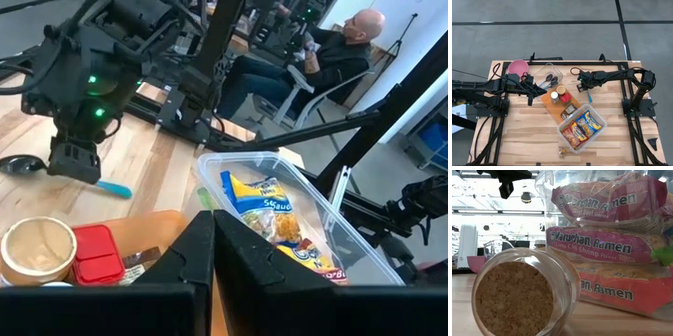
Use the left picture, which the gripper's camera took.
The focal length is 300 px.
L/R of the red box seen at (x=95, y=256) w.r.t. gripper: left
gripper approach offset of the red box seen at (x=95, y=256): 156 mm
